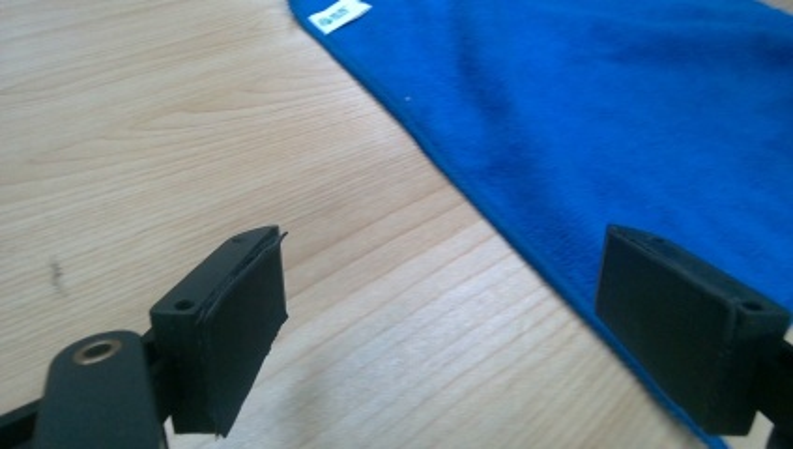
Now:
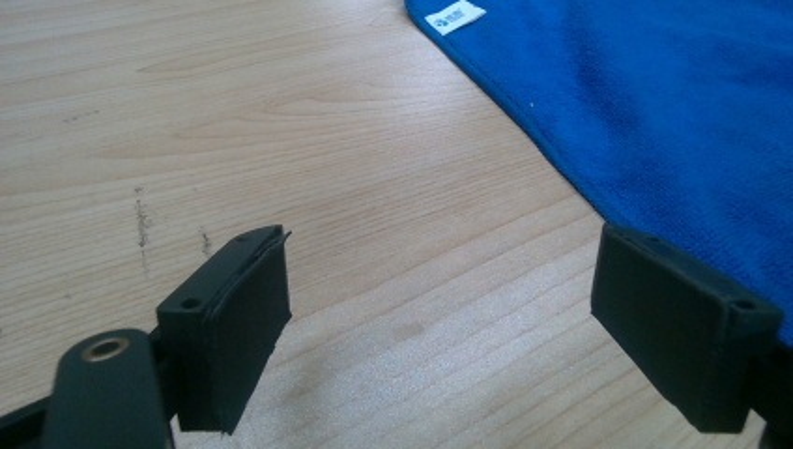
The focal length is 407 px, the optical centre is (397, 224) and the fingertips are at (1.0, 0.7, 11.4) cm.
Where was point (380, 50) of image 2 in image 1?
[260, 54]
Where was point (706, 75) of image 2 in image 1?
[582, 56]
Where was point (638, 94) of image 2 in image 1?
[509, 80]
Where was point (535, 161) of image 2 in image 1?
[411, 155]
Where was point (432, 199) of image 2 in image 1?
[319, 196]
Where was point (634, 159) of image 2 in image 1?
[503, 145]
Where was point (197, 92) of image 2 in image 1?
[59, 113]
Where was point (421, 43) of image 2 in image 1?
[304, 44]
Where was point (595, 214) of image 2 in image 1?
[468, 202]
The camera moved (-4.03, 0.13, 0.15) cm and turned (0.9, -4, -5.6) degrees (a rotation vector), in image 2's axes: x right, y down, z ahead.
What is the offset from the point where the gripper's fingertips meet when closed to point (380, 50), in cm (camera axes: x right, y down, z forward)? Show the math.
In image 1: (260, 54)
Lens distortion: small
With the camera's turn undone = (260, 54) rotated by (-0.9, 4, 5.6) degrees = (308, 54)
Parallax in x = 308 - 380 = -72 px
Pixels from centre = 308 - 397 = -89 px
Depth = (focal length * move right - pixels from centre * move ahead) / parallax = (407 * (-4.03) - (-89) * 0.15) / (-72) = (-1640.21 - (-13.35)) / (-72) = -1626.86 / (-72) = 22.6 cm
Right of the camera = (x - centre x) * depth / focal length = (380 - 397) * 22.6 / 407 = -0.9 cm
Down from the camera = (y - centre y) * depth / focal length = (50 - 224) * 22.6 / 407 = -9.7 cm
From the fingertips = (right, down, depth) - fingertips = (-0.9, -9.7, 22.6) - (1.0, 0.7, 11.4) = (-1.9, -10.4, 11.2) cm
Would closing now pinch that exact spot? no
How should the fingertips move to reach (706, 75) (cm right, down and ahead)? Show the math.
In image 1: (582, 56)
Lens distortion: small
With the camera's turn undone = (582, 56) rotated by (-0.9, 4, 5.6) degrees = (632, 78)
Parallax in x = 632 - 706 = -74 px
Pixels from centre = 632 - 397 = 235 px
Depth = (focal length * move right - pixels from centre * move ahead) / parallax = (407 * (-4.03) - 235 * 0.15) / (-74) = (-1640.21 - 35.25) / (-74) = -1675.46 / (-74) = 22.6 cm
Right of the camera ≈ 17.3 cm
Down from the camera ≈ -8.4 cm
From the fingertips = (right, down, depth) - fingertips = (17.3, -8.4, 22.6) - (1.0, 0.7, 11.4) = (16.3, -9.1, 11.2) cm
Would closing now pinch that exact spot? no
